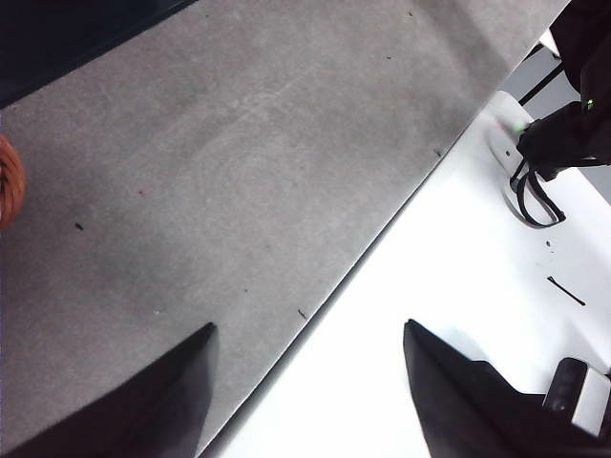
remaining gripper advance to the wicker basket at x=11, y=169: 0.10 metres.
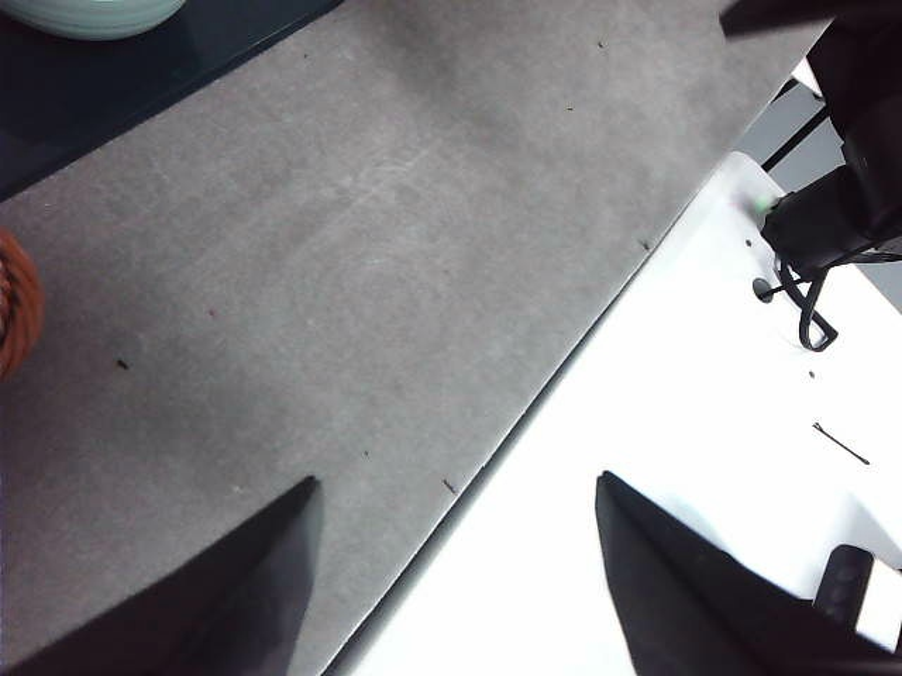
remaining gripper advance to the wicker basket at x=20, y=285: 0.10 metres.
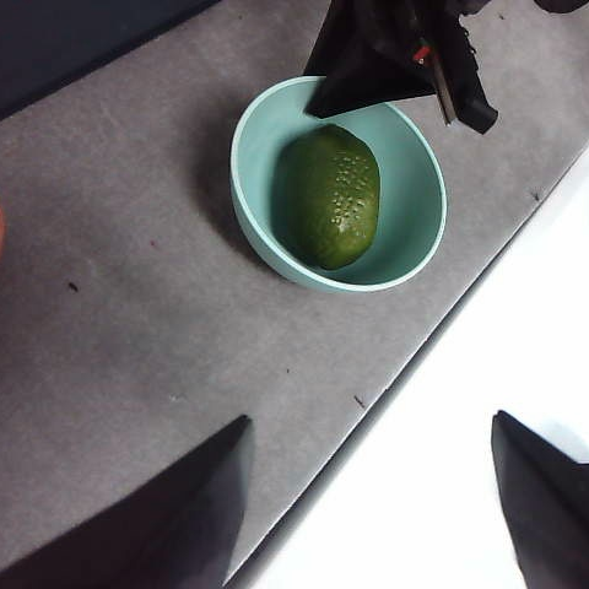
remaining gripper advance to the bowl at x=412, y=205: 0.22 metres.
